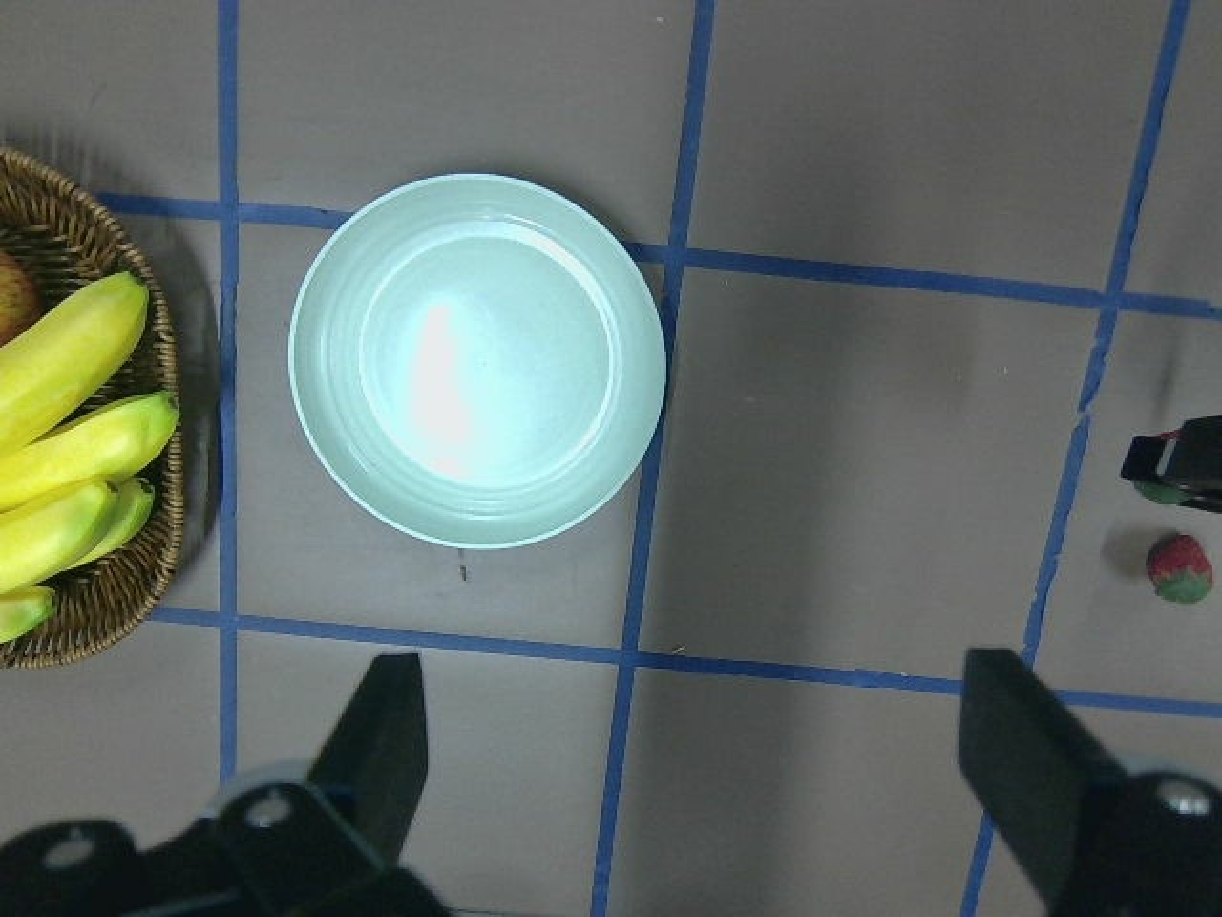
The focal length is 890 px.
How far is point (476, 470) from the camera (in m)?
0.49
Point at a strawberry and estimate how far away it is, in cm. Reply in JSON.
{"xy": [1177, 568], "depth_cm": 49.4}
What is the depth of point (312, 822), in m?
0.10
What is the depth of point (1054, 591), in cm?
52.1
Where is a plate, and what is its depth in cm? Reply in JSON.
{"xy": [478, 358], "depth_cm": 47.8}
